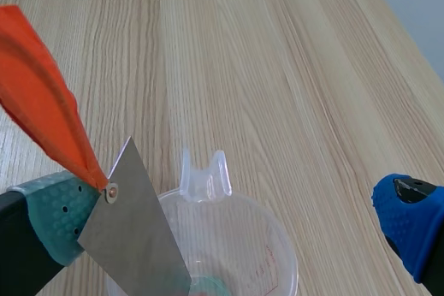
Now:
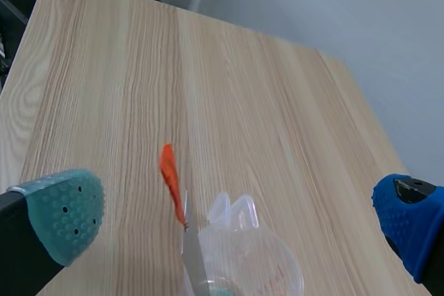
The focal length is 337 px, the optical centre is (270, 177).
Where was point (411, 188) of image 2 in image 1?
on the gripper
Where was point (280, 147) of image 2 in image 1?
[286, 88]
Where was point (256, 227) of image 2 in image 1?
[228, 194]
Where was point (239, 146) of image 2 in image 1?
[232, 92]
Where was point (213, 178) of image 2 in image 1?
[197, 134]
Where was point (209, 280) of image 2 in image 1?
[189, 264]
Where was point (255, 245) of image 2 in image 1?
[234, 218]
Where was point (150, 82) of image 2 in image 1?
[119, 26]
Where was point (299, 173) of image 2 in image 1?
[312, 118]
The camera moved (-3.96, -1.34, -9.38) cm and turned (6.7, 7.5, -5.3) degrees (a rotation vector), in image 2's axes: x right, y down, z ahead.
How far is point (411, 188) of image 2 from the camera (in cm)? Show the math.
In image 1: it moves with the camera, so can't triangulate
Estimated depth ≈ 9.8 cm
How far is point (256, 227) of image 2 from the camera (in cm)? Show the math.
In image 1: (228, 194)
Lens distortion: small
With the camera's turn undone = (228, 194) rotated by (-6.7, -7.5, 5.3) degrees = (178, 229)
Disparity in x = 178 − 256 = -78 px
Pixels from centre = 178 − 270 = -92 px
Depth = (focal length × move right − pixels from centre × move ahead) / disparity = (337 × (-3.96) − (-92) × (-9.38)) / (-78) = (-1334.52 − 862.96) / (-78) = -2197.48 / (-78) = 28.2 cm
